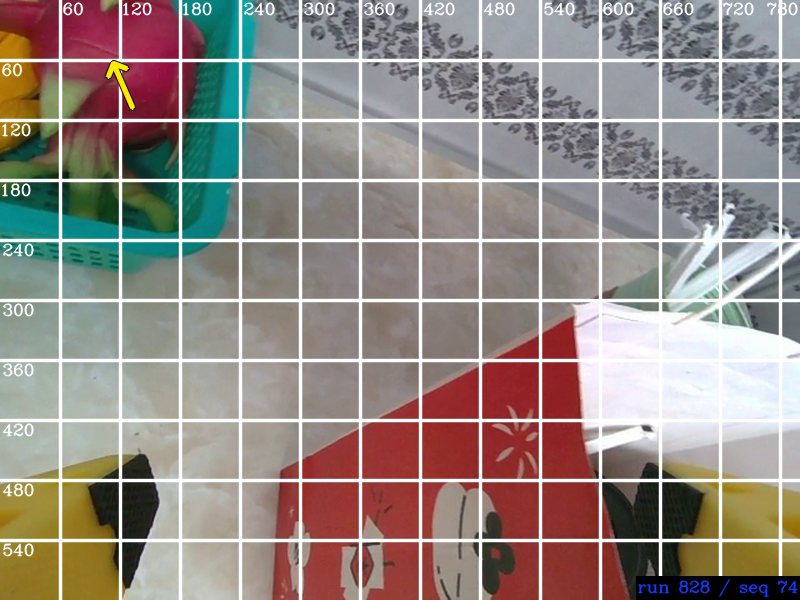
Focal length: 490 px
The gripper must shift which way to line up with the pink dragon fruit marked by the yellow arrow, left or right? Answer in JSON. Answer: {"value": "left"}
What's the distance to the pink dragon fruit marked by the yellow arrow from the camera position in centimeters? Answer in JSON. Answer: {"value_cm": 29.1}
